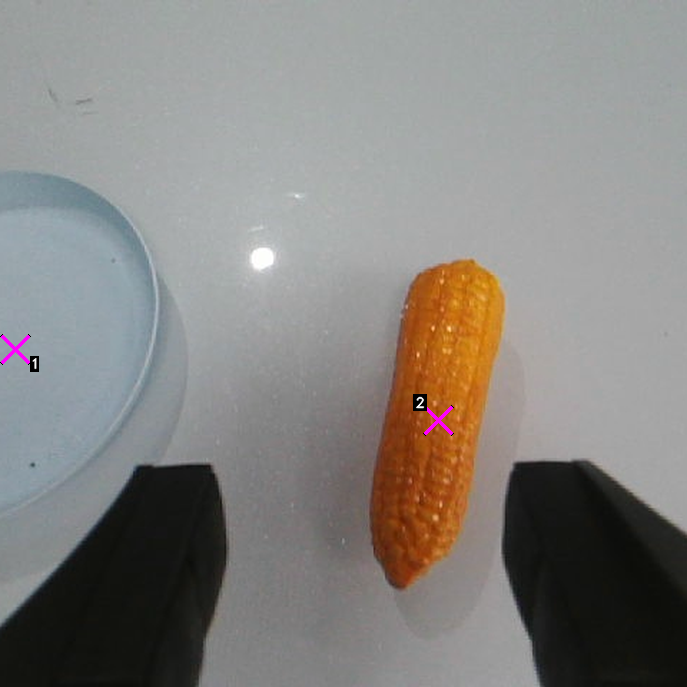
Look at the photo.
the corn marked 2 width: 0.04 m.
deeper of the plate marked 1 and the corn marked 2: The plate.
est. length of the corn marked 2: 0.14 m.
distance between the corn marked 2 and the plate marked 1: 0.22 m.
